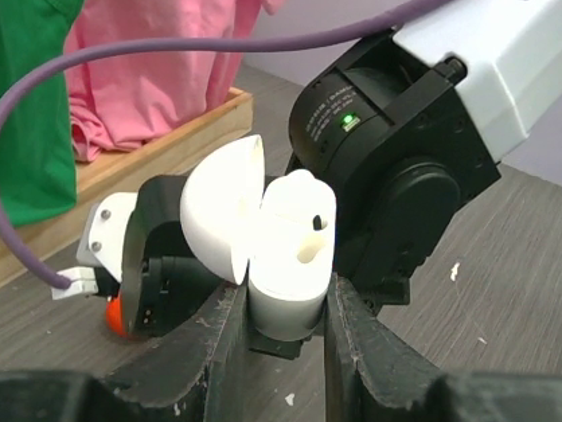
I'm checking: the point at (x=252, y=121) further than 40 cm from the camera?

Yes

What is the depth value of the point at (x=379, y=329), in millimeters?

101 mm

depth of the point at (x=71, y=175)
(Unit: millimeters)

418 mm

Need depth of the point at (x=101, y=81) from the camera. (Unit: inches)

26.5 in

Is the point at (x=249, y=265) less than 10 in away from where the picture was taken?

Yes

